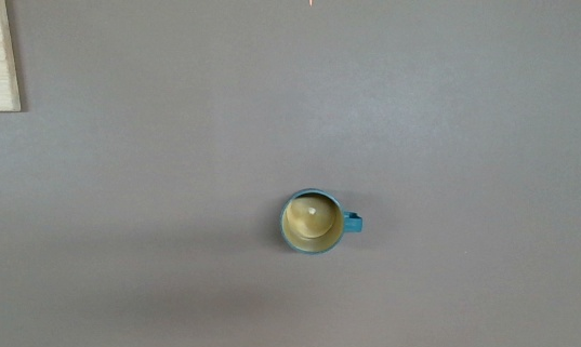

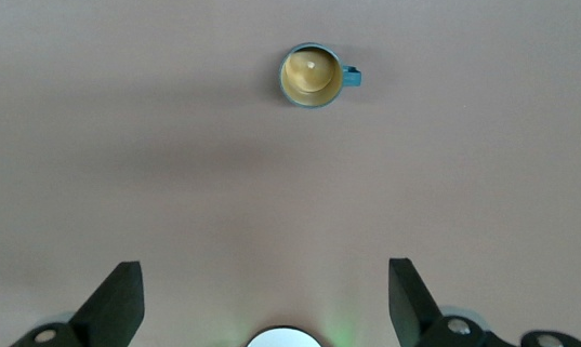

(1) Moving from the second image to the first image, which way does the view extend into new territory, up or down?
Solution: up
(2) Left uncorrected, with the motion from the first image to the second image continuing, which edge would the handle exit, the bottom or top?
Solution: top
